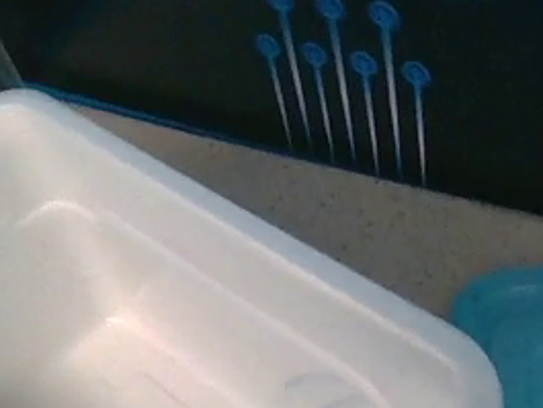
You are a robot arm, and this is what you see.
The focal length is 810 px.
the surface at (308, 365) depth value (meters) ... 0.365
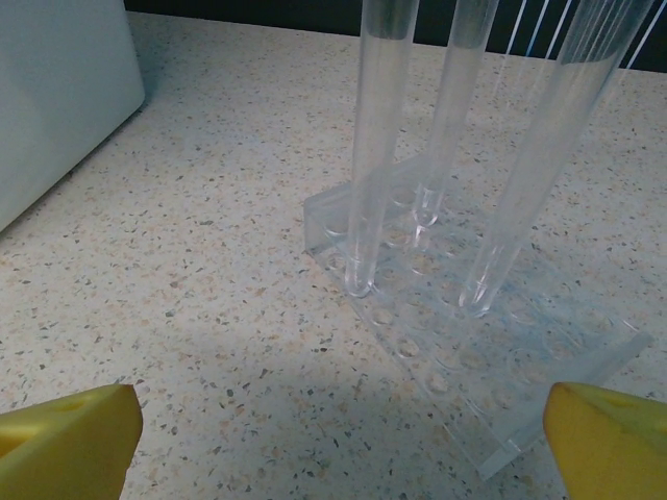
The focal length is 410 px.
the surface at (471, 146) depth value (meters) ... 0.287
